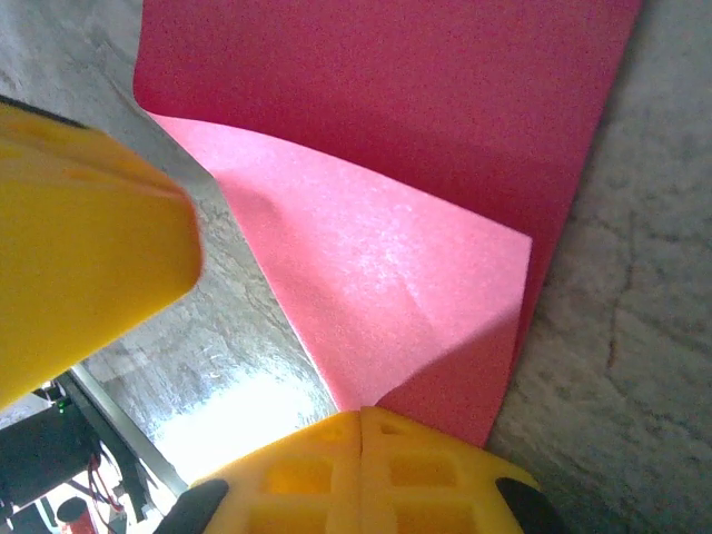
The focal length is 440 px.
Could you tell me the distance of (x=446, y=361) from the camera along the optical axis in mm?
71

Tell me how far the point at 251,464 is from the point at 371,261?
0.038m

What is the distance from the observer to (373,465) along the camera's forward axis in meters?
0.068

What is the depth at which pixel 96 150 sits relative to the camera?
2.90 inches

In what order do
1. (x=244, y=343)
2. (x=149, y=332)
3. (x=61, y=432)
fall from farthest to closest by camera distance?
(x=61, y=432), (x=149, y=332), (x=244, y=343)

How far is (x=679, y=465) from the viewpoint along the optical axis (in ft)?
0.173

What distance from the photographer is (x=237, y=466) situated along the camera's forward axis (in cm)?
6.8

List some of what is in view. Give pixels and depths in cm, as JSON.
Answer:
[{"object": "sheet", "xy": [423, 100], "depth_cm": 6.0}]

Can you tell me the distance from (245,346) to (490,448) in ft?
0.248

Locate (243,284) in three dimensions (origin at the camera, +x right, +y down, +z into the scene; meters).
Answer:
(-0.030, 0.004, 0.114)

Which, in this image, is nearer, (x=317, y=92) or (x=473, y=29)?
(x=473, y=29)

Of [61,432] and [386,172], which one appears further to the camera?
[61,432]

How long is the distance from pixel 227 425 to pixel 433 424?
10.1cm

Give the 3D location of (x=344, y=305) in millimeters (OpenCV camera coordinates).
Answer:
(-3, 7, 84)

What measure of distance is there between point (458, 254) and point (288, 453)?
4.3cm

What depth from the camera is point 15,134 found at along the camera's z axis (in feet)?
0.218

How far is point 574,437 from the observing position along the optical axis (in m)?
0.061

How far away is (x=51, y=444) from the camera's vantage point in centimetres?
34.1
